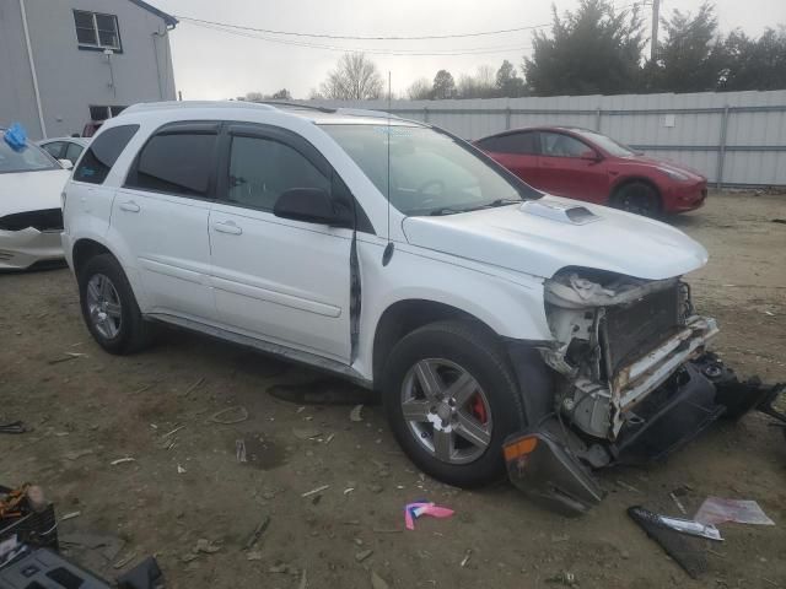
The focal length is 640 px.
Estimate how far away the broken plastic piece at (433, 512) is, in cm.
302.9
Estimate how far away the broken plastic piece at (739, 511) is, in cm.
303.1
